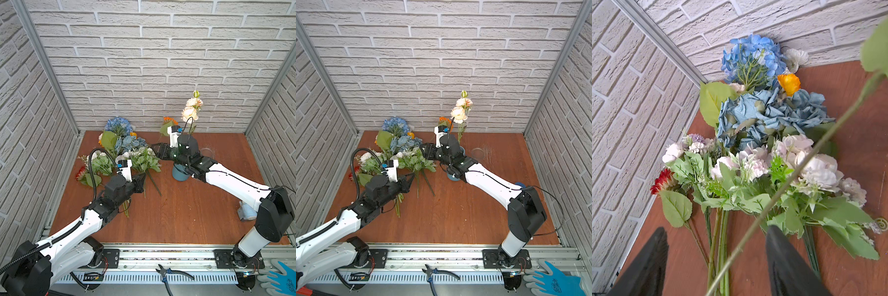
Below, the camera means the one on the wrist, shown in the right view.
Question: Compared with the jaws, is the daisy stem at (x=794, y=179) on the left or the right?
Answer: right

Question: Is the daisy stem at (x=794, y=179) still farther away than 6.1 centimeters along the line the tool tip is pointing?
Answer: Yes

